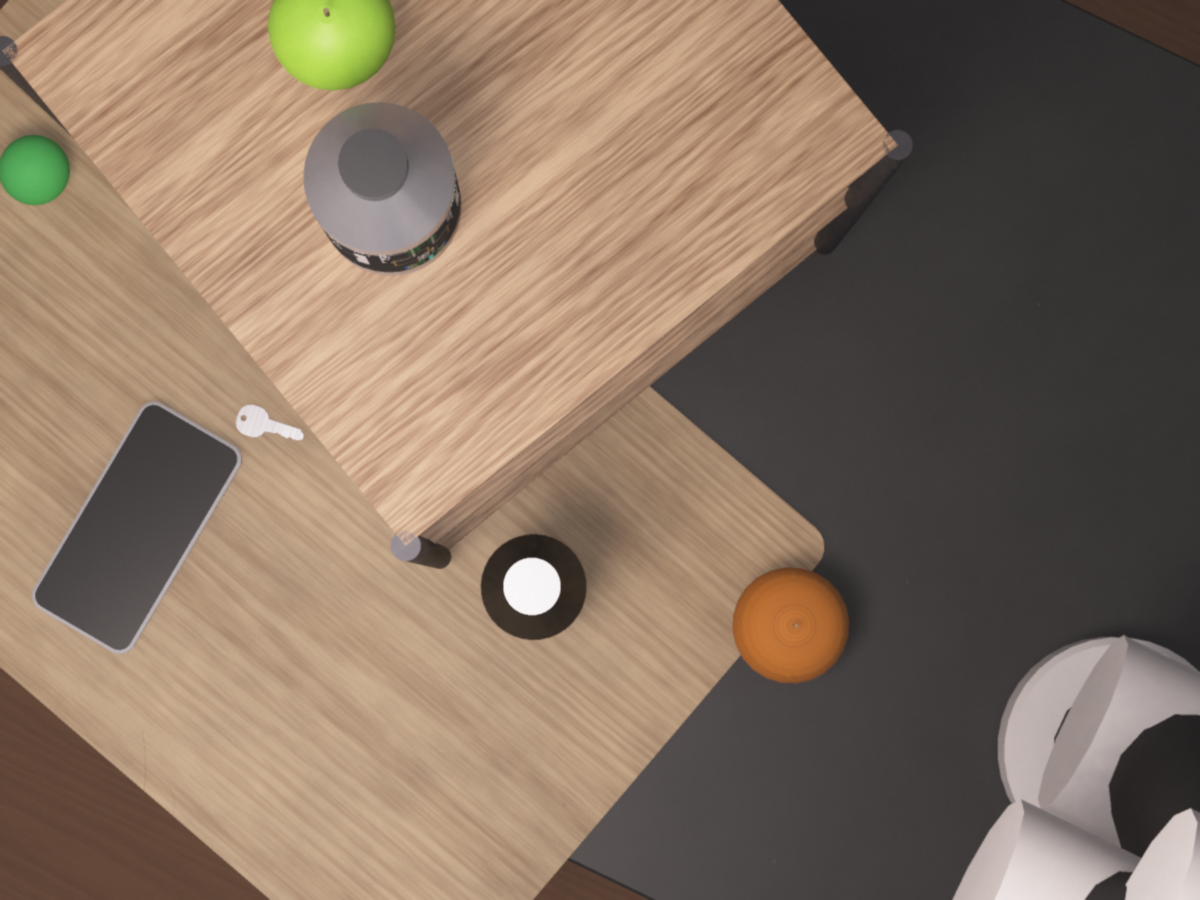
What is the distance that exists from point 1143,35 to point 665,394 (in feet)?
2.961

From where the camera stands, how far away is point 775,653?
1.721m

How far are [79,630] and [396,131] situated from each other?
1.930 ft

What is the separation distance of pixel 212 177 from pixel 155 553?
427 mm

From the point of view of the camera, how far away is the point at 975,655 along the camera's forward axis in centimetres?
178.4

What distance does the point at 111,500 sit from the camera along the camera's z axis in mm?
1772

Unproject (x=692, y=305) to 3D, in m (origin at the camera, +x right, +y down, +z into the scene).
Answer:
(0.044, -0.069, 1.400)

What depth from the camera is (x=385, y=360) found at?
1396mm

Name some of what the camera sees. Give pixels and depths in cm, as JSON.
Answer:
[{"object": "phone", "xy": [137, 527], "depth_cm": 177.1}, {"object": "bottle", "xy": [533, 587], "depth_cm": 155.0}]

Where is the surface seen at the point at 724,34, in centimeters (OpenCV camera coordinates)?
(6.0, -20.1, 140.6)

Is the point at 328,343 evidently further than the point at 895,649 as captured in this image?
No

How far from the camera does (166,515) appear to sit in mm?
1771

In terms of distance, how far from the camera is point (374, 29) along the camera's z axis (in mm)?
1356

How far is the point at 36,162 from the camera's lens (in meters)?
1.747

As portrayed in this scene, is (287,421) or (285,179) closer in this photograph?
(285,179)

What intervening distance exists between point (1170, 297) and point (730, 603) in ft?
1.087

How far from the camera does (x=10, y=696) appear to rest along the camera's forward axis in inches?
97.36
